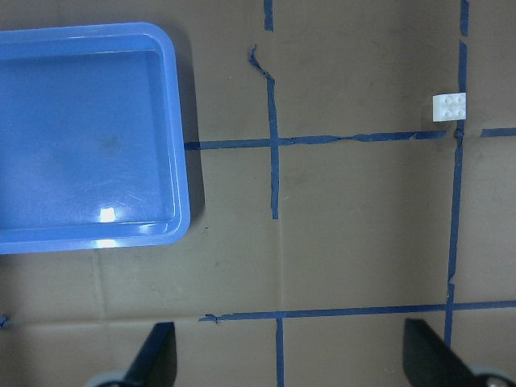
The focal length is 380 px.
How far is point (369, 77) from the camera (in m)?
0.467
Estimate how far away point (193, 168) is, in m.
0.486
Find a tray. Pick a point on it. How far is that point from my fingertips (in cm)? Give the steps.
Where the fingertips would meet: pixel (287, 328), depth ≈ 16.0 cm
Tray: pixel (89, 137), depth ≈ 47.8 cm
Ahead = object depth - fingertip depth = 47.8 - 16.0 = 31.8 cm
Right of the fingertips ≈ -22.8 cm
Down from the fingertips ≈ -12.9 cm
Straight-line distance = sqrt(ahead^2 + right^2 + down^2) = sqrt(31.8^2 + (-22.8)^2 + (-12.9)^2) = 41.2 cm
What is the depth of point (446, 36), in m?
0.459
